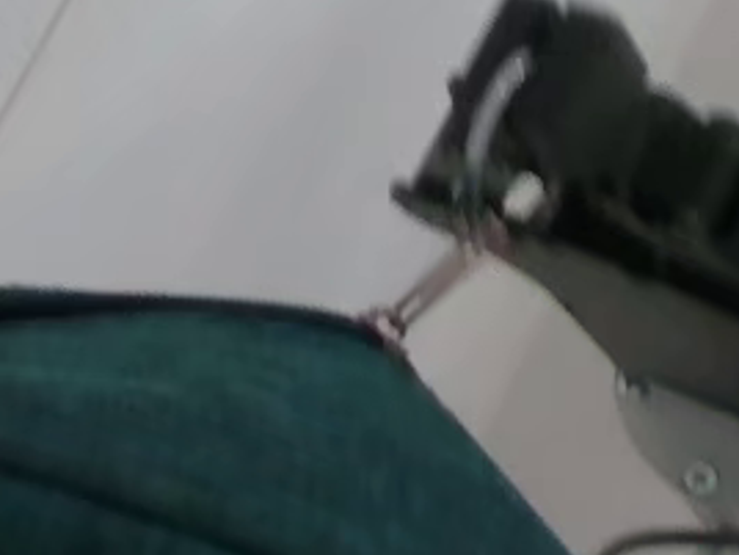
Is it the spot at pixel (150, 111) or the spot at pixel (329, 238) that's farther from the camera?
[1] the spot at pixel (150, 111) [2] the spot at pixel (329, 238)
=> 2
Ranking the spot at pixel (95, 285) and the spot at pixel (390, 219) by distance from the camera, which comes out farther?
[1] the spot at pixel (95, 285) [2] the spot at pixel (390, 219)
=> 2
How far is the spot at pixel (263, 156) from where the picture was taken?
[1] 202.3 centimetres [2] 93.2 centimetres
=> 2
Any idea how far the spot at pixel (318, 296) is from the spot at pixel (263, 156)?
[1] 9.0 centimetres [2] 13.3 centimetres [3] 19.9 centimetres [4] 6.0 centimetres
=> 3
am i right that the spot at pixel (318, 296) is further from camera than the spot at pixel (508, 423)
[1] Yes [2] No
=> 2
